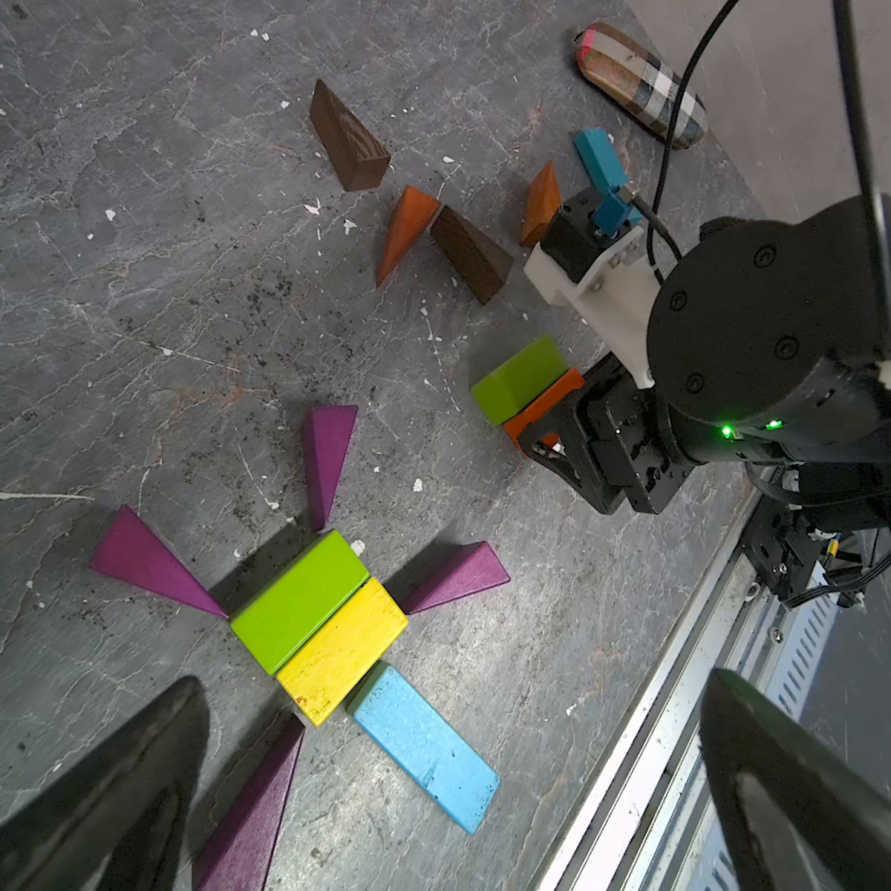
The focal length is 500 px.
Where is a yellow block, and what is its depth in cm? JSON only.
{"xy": [325, 670], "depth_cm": 22.7}
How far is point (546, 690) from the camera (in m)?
0.304
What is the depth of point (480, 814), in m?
0.254
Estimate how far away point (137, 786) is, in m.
0.075
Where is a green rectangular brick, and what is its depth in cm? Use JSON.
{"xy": [320, 580], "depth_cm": 23.5}
